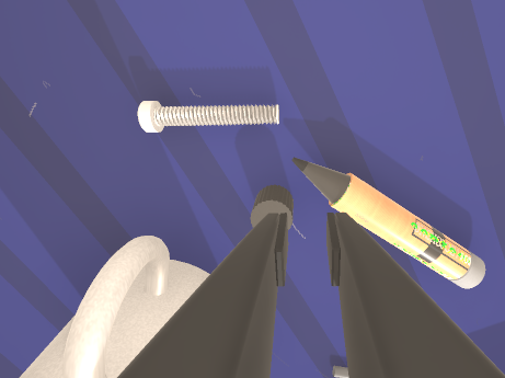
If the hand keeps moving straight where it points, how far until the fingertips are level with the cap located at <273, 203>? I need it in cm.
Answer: 3.2 cm
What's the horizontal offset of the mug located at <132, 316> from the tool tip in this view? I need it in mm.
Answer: 68 mm left
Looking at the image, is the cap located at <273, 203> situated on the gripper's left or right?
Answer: left
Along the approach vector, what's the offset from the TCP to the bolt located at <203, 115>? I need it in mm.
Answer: 39 mm
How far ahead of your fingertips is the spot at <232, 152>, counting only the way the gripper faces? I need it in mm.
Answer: 48 mm
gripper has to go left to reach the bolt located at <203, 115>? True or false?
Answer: true
